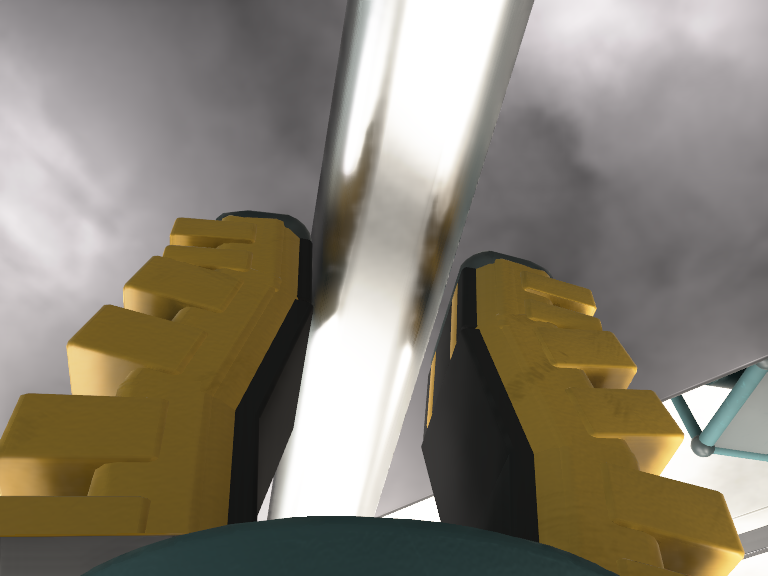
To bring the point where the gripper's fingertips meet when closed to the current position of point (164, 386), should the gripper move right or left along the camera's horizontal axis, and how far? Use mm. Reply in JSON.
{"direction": "left", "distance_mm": 24}

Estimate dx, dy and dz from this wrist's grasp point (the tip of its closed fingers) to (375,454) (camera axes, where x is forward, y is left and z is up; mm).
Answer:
(33, 0, -31)

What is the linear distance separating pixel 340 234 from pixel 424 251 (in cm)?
1.6

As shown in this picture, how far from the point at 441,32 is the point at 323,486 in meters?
0.110

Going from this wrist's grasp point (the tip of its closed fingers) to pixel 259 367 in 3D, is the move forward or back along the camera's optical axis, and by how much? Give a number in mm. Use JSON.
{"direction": "back", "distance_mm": 34}

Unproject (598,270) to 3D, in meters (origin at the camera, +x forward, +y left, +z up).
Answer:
(0.369, -0.127, 0.010)

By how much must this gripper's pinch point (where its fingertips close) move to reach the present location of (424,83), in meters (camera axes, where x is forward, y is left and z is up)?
(-0.018, -0.008, 0.042)

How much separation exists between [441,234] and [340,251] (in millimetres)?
19

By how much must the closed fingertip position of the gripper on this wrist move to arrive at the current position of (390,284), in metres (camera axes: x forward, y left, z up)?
(0.004, -0.003, 0.010)

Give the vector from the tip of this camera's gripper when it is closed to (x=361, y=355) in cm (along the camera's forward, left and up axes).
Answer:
(1.4, 0.3, -0.5)

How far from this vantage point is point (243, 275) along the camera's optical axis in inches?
3.78

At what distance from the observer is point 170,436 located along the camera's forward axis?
69mm

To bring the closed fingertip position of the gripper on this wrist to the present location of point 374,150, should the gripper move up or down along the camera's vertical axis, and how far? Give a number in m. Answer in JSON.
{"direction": "up", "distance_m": 0.032}

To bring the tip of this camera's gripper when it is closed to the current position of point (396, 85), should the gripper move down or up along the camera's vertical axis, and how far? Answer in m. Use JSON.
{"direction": "up", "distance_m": 0.041}

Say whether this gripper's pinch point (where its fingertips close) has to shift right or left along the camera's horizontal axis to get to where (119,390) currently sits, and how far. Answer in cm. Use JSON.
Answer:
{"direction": "left", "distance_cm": 2.9}

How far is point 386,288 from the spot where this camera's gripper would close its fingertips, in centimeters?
1.0

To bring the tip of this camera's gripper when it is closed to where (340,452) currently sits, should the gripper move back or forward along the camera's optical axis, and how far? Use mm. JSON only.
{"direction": "forward", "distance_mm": 31}

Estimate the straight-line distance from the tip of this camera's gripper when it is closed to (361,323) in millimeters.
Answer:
10

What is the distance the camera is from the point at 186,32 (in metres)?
0.294

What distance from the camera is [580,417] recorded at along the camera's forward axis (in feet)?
0.277
